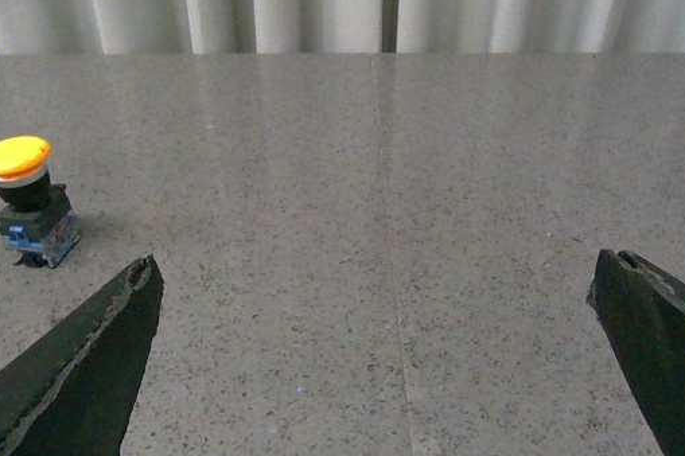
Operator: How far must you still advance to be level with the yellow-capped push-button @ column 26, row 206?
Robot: Around 17.5 centimetres forward.
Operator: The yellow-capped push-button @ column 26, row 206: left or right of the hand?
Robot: I'd say left.
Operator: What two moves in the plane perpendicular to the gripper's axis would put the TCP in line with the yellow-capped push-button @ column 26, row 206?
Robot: The gripper should go 17.8 centimetres left and 11.3 centimetres down.
